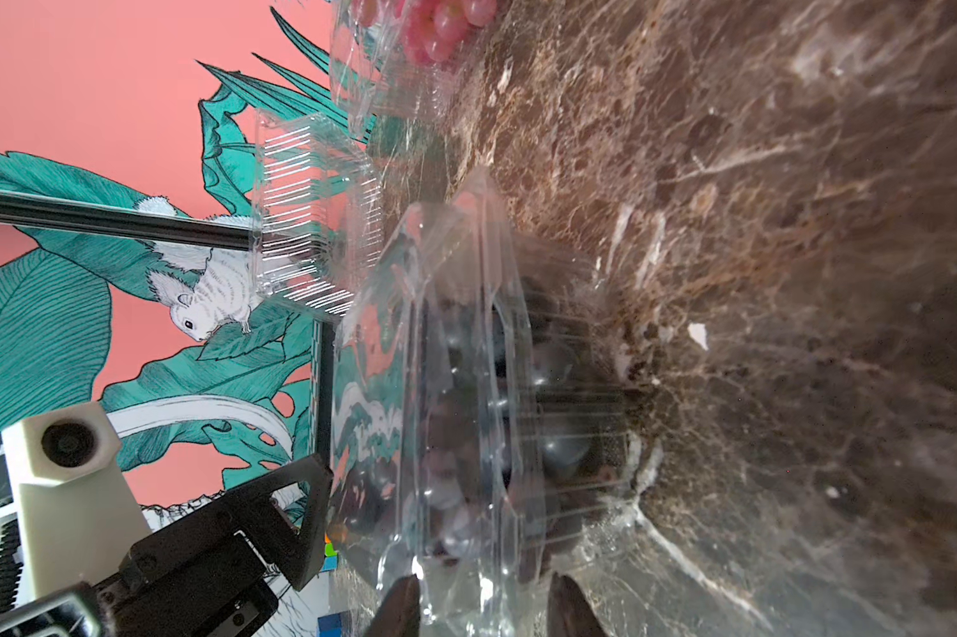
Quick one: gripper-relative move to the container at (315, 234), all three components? left: 139 millimetres; up: 8 millimetres; forward: 299 millimetres
